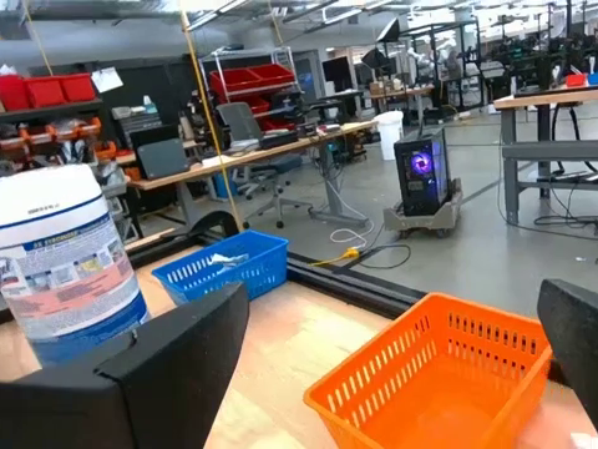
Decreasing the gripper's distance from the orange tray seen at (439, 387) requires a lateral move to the right.
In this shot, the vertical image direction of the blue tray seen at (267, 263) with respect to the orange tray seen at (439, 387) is up.
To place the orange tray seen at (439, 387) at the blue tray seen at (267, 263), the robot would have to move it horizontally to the left in the image.
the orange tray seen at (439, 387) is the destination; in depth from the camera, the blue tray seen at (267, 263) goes closer
